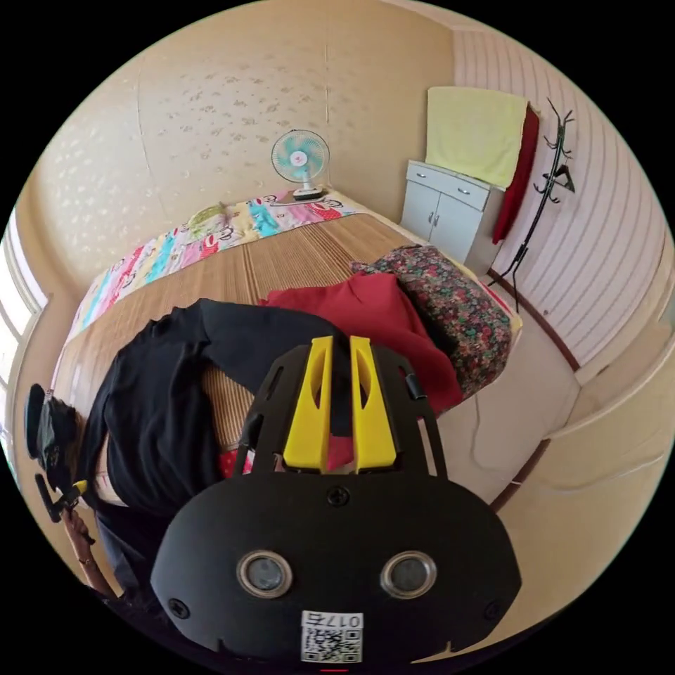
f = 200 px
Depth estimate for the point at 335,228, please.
The depth is 89.7 centimeters.
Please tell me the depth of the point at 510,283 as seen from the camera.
Roughly 164.7 centimeters from the viewpoint.
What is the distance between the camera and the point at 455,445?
99.9 centimeters.
